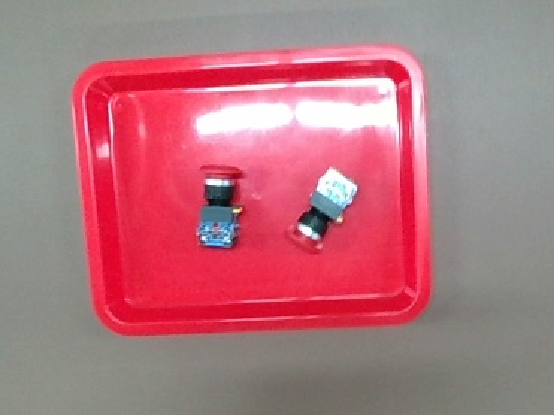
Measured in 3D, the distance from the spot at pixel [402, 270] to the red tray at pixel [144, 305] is 0.27 m.
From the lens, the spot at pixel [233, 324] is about 0.57 m away.
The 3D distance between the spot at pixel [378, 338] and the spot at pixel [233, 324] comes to 0.15 m.
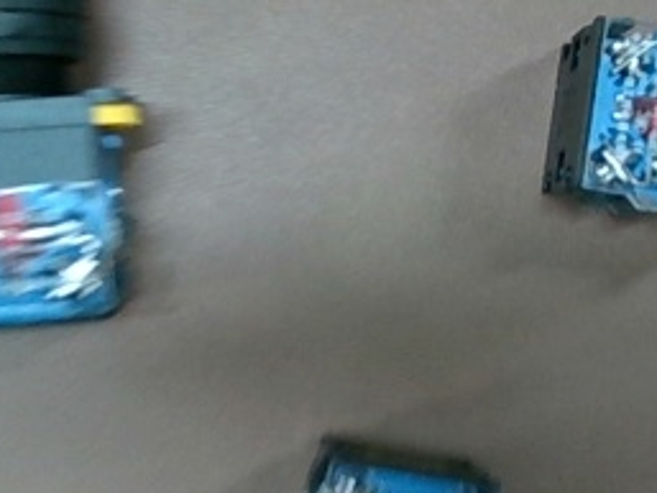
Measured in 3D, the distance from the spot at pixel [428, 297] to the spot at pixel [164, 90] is 0.07 m.
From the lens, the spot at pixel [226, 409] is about 0.21 m away.
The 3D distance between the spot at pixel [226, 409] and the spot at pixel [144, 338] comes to 0.02 m.
